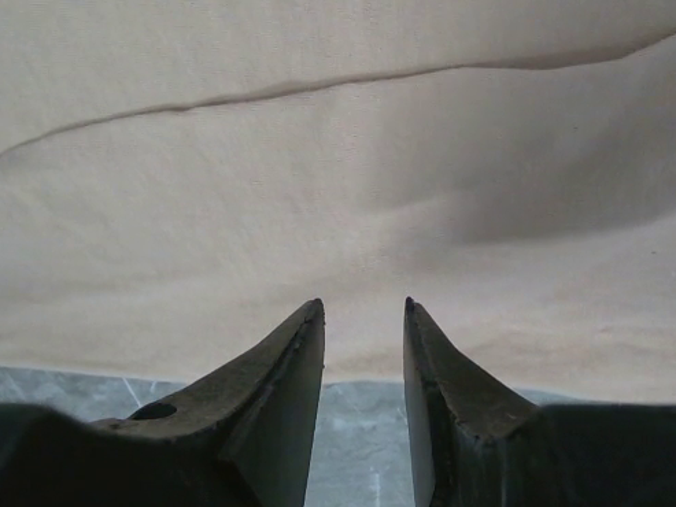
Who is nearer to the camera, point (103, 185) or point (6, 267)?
point (103, 185)
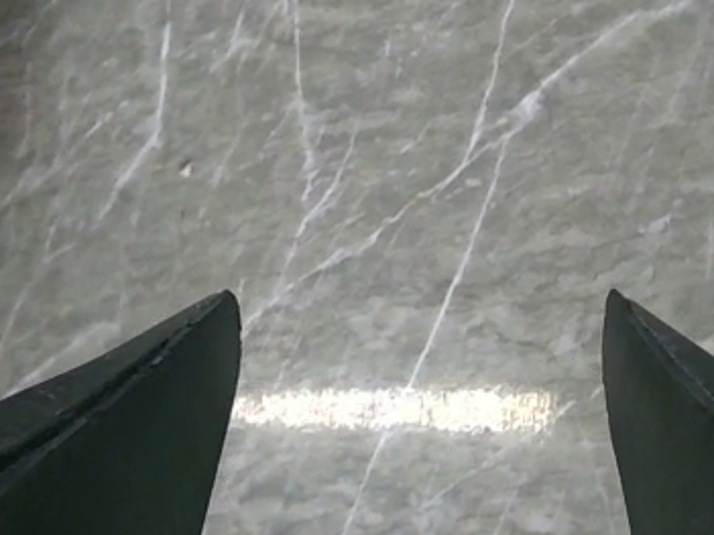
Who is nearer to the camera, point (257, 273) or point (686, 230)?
point (686, 230)
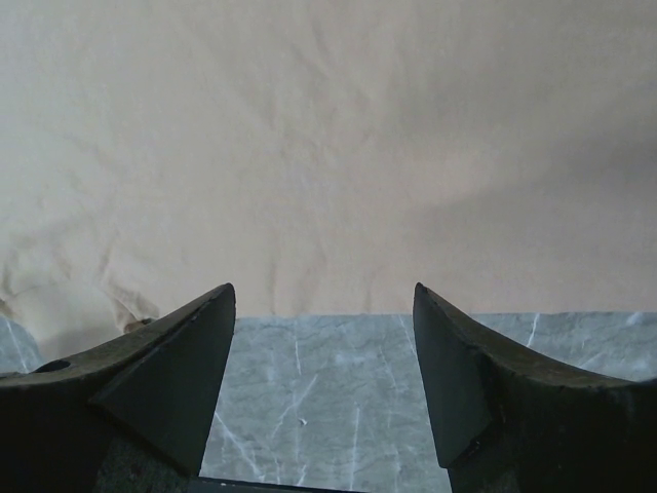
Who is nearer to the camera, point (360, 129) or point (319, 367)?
point (360, 129)
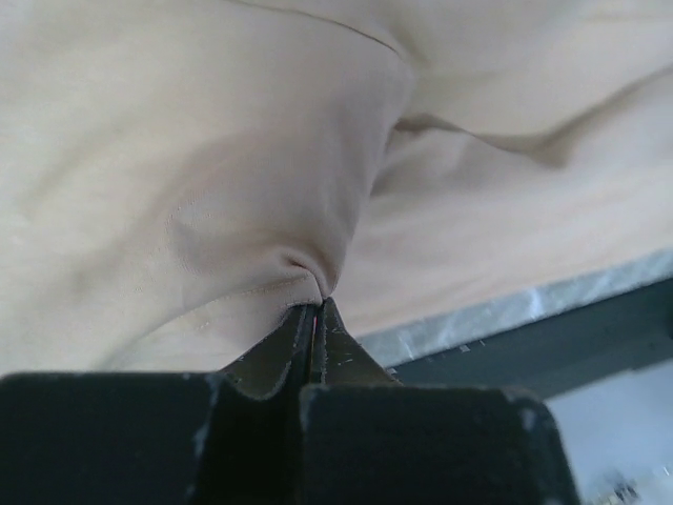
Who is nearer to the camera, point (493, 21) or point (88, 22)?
point (88, 22)
